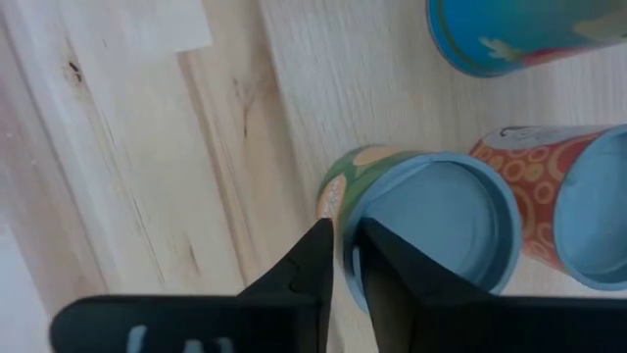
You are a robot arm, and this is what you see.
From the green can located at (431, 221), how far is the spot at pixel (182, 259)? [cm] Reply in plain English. Straight-line distance, the green can located at (431, 221) to the spot at pixel (182, 259): 14.7 cm.
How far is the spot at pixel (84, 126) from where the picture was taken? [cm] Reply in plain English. The camera sees the spot at pixel (84, 126) at a depth of 17.1 cm.
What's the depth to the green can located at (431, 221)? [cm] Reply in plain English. The camera sees the green can located at (431, 221) at a depth of 11.5 cm.
